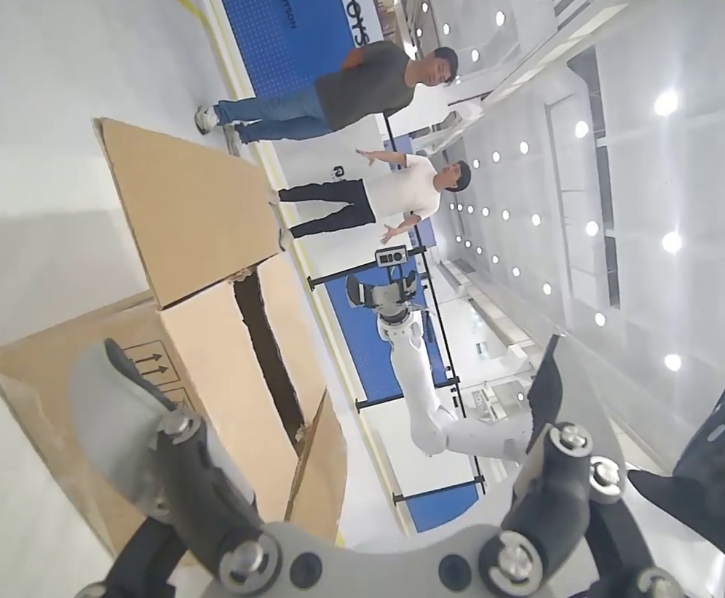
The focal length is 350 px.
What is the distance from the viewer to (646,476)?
0.486m

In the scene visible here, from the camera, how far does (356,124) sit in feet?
9.515

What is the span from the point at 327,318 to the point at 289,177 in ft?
4.302

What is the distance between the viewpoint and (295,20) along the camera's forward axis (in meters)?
2.720

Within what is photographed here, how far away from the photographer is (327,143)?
2.967 metres

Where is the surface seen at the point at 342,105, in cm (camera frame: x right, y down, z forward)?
(-12.0, -117.5, 219.7)

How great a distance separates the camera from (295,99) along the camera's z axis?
219.2 centimetres

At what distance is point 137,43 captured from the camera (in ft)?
5.669

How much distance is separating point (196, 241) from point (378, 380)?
3.488 metres

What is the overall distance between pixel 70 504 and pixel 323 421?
29.3 cm

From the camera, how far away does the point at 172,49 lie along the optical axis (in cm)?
205.8

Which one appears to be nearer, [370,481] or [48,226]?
[48,226]

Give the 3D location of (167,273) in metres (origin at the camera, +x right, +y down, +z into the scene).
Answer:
(-0.133, -0.018, 0.245)

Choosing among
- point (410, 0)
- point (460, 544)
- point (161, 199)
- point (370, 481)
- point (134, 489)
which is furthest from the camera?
point (410, 0)

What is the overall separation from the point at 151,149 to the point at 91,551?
13.09 inches

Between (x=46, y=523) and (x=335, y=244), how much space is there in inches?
120.95

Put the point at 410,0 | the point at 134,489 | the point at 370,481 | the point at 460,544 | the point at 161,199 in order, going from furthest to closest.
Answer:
the point at 410,0 > the point at 370,481 > the point at 161,199 > the point at 134,489 > the point at 460,544

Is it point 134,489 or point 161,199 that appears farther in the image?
point 161,199

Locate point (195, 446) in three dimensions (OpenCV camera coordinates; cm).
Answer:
(-3.8, 3.3, 7.7)

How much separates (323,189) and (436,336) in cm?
171.1

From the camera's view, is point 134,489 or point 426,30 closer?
point 134,489

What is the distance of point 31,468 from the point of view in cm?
26.3

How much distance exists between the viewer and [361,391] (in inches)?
145.90
